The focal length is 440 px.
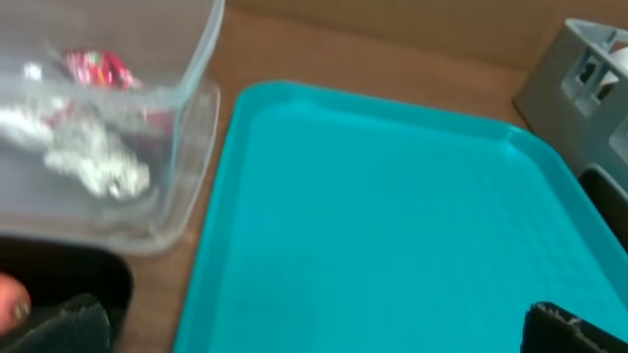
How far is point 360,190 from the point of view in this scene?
1.101 feet

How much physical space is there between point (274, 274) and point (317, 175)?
0.100 metres

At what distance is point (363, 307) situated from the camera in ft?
0.843

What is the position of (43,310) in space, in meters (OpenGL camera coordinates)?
(-0.131, -0.065, -0.213)

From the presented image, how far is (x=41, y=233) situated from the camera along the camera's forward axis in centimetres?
24.1

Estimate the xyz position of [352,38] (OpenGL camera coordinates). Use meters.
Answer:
(0.050, 0.179, -0.561)

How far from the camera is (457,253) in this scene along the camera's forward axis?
306mm

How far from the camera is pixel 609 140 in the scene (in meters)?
0.373

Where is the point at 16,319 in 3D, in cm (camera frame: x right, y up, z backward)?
(-13.1, -6.3, -19.4)

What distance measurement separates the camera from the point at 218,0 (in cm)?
29.2

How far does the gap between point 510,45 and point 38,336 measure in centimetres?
63.5

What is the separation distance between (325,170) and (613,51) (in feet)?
1.117

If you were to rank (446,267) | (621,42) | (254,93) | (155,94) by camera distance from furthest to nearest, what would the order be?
(621,42)
(254,93)
(446,267)
(155,94)

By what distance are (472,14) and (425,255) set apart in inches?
15.52

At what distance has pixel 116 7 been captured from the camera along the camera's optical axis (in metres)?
0.340

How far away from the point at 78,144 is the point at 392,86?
0.328 metres

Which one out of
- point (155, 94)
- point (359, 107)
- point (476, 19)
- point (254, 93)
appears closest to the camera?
point (155, 94)

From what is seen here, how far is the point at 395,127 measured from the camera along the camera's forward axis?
16.31 inches

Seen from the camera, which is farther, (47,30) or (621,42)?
(621,42)

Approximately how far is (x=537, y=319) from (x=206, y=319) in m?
0.176

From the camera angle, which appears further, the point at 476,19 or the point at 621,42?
the point at 476,19

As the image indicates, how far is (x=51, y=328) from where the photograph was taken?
7.8cm

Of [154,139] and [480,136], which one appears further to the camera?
[480,136]
